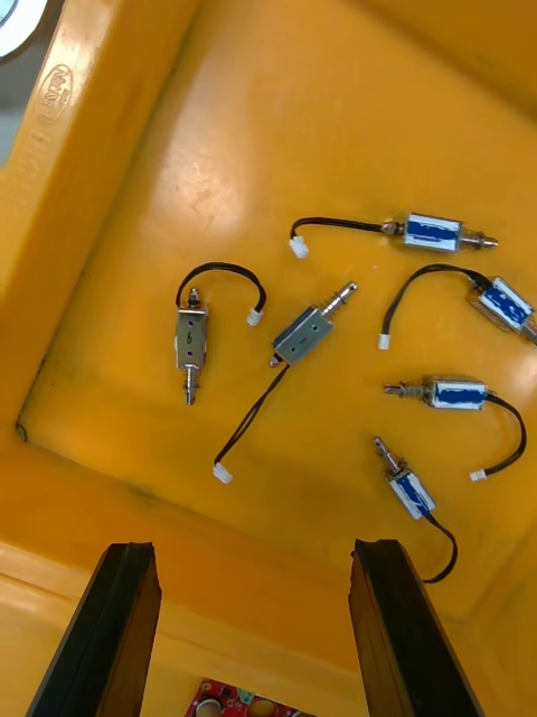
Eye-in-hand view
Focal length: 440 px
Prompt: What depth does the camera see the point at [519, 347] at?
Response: 243 millimetres

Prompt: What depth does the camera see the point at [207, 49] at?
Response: 201 millimetres

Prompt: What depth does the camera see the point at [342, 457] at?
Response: 253 millimetres

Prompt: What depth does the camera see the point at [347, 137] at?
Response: 213 millimetres

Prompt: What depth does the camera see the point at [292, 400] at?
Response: 243 millimetres

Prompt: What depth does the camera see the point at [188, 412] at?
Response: 241 millimetres

